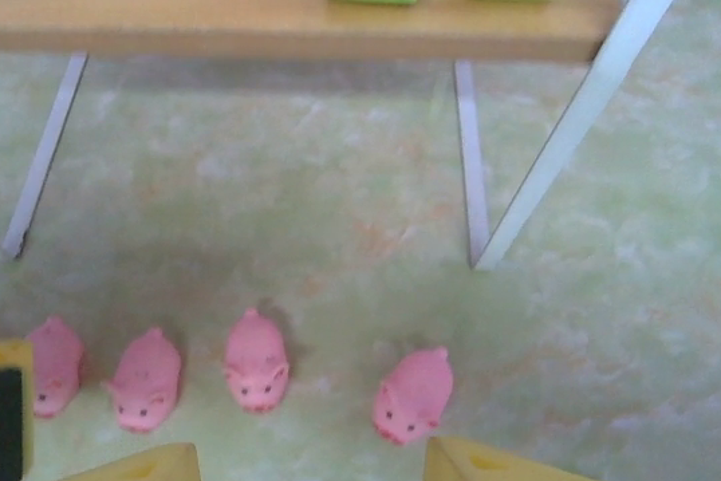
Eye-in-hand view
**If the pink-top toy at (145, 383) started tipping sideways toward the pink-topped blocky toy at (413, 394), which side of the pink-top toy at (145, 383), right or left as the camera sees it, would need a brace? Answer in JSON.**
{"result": "right"}

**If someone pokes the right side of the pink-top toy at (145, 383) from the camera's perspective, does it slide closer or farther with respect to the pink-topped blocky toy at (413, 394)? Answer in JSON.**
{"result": "farther"}

